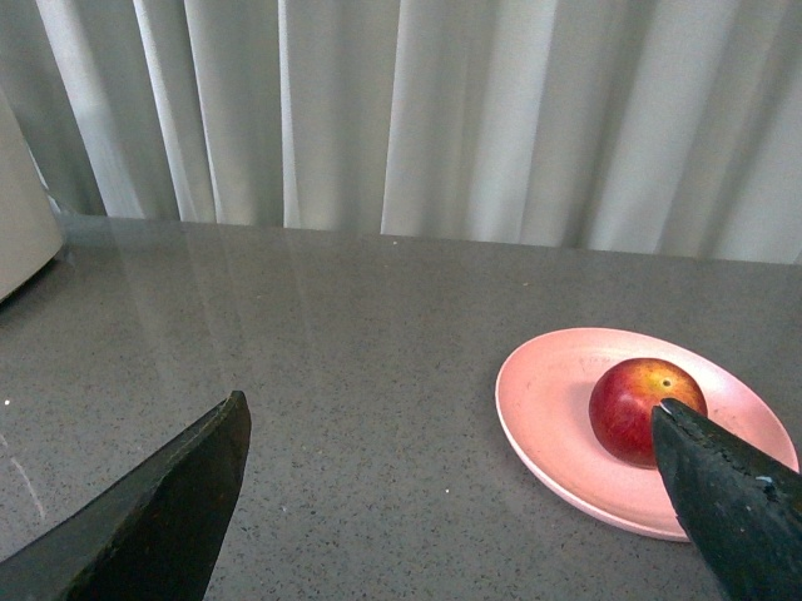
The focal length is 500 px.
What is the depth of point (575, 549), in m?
0.328
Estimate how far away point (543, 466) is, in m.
0.376
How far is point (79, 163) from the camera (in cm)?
79.0
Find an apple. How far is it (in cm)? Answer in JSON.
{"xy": [633, 401], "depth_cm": 36.0}
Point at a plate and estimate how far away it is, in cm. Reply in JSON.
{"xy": [545, 401], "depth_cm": 44.4}
